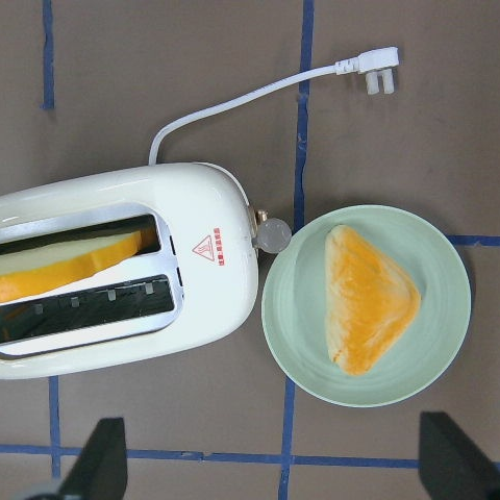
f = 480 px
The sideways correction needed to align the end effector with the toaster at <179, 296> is 5 cm left.
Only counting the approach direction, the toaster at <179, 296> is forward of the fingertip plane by 17 cm.
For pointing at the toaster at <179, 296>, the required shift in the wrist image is up.
